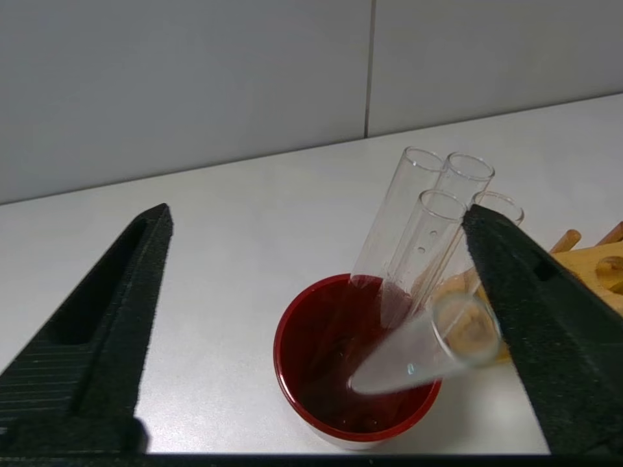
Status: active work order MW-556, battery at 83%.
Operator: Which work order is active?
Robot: The active work order is MW-556.
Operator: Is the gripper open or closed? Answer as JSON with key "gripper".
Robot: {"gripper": "open"}
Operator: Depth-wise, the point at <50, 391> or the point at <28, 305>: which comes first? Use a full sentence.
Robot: Between the point at <50, 391> and the point at <28, 305>, the one that comes first in depth is the point at <50, 391>.
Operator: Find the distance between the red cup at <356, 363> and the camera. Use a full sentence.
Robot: The red cup at <356, 363> appears at a camera distance of 0.259 m.
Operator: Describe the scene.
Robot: A cup with a red interior stands on a white surface, holding several clear tubes. Two dark gripper fingers reach in from the left and right sides, and part of a wooden object is visible at the right. A plain grey panelled wall is in the background.
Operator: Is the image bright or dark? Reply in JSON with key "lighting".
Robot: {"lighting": "bright"}
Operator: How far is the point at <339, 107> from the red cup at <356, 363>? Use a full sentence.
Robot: The point at <339, 107> and the red cup at <356, 363> sit about 0.215 m from each other.
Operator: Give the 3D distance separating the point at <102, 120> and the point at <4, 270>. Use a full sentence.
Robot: The actual distance between the point at <102, 120> and the point at <4, 270> is close to 0.161 m.
